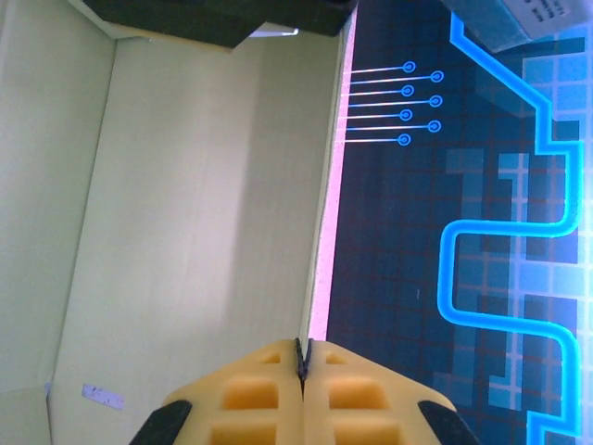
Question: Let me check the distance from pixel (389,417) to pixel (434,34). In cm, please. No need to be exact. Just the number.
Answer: 58

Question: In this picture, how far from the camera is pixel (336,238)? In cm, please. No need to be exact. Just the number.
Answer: 52

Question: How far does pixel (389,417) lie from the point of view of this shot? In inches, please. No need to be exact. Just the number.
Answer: 2

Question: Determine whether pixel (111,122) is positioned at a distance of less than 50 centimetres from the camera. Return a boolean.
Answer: True

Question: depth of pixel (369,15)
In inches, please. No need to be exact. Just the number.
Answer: 22

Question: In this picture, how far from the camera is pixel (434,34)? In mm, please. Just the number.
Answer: 515

